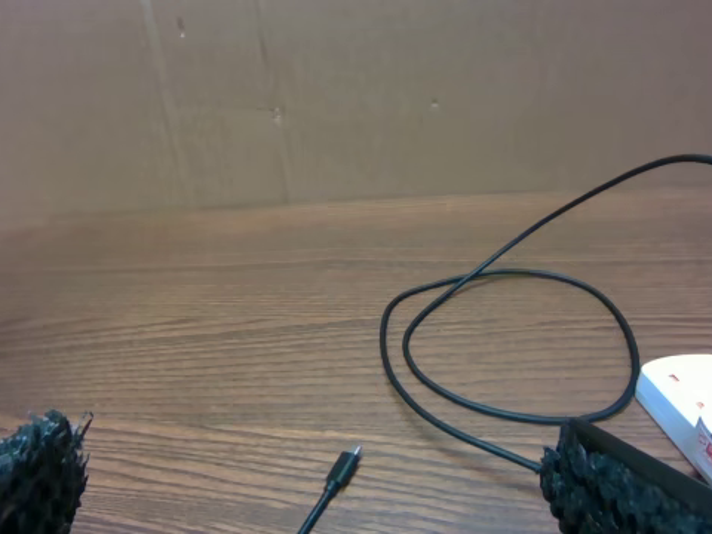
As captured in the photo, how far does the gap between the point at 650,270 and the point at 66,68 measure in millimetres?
703

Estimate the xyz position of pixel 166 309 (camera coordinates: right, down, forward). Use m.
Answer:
(-0.183, 0.041, 0.454)

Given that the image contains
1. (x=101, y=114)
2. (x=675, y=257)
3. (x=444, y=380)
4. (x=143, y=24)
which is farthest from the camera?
(x=101, y=114)

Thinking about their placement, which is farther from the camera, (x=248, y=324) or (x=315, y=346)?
(x=248, y=324)

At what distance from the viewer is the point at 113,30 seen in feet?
1.85

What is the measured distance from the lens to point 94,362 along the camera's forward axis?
391 millimetres

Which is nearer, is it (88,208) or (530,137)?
(530,137)

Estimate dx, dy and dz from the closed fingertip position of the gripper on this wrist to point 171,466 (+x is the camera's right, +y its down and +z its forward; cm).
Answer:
(-11.1, 9.3, 20.4)

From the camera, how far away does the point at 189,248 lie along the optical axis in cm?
56.0

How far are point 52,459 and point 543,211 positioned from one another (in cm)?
55.5

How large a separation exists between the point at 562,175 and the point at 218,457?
1.646ft

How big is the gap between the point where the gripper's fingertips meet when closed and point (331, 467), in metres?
0.21

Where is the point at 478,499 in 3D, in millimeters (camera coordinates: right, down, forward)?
(67, 127, 268)

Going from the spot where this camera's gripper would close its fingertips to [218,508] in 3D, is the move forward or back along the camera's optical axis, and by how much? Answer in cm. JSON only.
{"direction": "forward", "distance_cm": 17.7}

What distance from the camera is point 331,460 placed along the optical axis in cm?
29.5

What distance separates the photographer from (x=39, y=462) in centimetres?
7.5

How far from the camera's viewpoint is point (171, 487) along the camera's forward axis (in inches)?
11.25

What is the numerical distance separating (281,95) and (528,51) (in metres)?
0.28

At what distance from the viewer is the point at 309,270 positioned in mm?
492

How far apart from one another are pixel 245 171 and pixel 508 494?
502 millimetres

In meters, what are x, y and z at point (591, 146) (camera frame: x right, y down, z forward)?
(0.272, -0.141, 0.575)

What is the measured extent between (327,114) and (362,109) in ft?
0.14

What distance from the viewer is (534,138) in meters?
0.58

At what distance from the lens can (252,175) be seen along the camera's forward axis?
63.7cm

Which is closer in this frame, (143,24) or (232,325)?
(232,325)

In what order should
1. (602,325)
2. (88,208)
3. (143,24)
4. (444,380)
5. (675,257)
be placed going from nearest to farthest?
1. (444,380)
2. (602,325)
3. (675,257)
4. (143,24)
5. (88,208)

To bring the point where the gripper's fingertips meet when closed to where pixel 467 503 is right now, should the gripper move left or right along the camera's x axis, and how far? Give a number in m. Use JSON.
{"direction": "right", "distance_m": 0.067}
